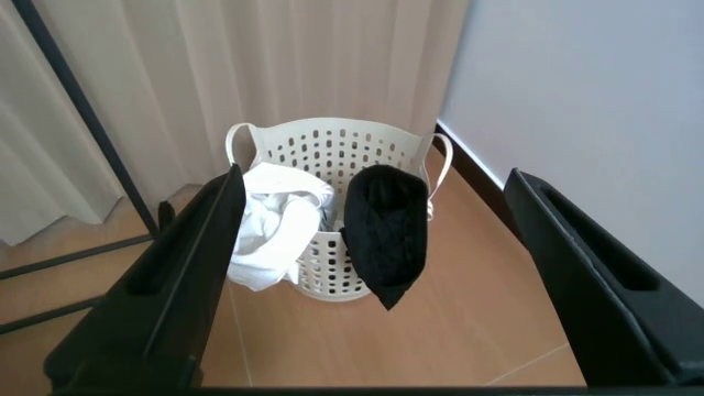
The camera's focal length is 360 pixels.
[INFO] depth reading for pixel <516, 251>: 107.7 cm
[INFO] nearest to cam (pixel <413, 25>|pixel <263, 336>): pixel <263, 336>
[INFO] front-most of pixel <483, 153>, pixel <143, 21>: pixel <143, 21>
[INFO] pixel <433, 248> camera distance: 105.7 cm
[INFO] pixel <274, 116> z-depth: 103.1 cm
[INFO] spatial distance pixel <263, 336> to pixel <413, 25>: 92.2 cm
